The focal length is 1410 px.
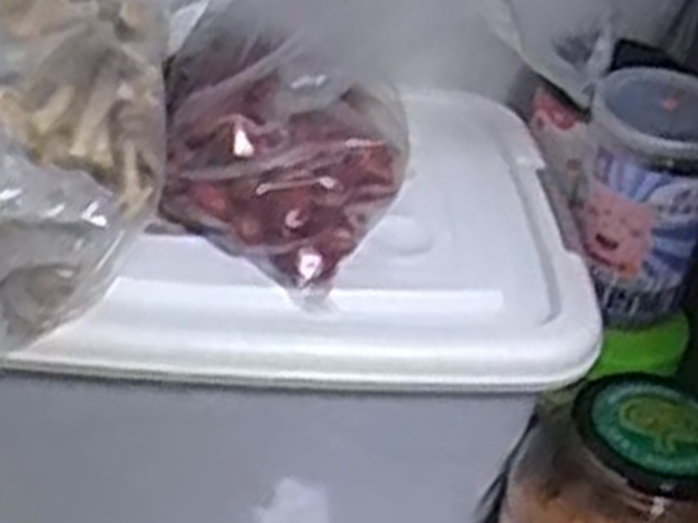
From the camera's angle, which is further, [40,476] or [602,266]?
[40,476]

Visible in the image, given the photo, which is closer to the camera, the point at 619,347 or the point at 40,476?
the point at 619,347

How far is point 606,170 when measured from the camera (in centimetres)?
78.4

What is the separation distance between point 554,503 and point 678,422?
0.088 m

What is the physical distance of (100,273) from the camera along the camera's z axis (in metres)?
0.656

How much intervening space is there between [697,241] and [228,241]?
10.41 inches

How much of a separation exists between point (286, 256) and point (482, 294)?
0.104 metres

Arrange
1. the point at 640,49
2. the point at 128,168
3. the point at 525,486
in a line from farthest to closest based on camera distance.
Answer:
the point at 640,49 → the point at 525,486 → the point at 128,168

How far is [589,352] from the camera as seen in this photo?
2.326 feet

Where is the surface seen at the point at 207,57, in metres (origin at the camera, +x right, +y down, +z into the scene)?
(-0.072, -0.104, 0.710)

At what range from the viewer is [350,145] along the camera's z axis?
2.371 feet

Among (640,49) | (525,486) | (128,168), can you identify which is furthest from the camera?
(640,49)

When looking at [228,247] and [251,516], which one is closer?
[228,247]

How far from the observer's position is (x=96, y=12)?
0.722 metres

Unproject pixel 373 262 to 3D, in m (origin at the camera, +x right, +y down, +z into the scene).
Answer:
(0.013, 0.000, 0.739)

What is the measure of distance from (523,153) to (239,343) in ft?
0.846

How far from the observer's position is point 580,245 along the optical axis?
792mm

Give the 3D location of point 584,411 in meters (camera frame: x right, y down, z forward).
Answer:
(0.117, 0.075, 0.722)

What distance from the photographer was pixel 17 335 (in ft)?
2.110

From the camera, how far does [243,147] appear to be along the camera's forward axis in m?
0.699

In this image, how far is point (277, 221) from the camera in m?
0.703

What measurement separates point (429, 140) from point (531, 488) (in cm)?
21.5

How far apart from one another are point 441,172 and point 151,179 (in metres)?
0.195
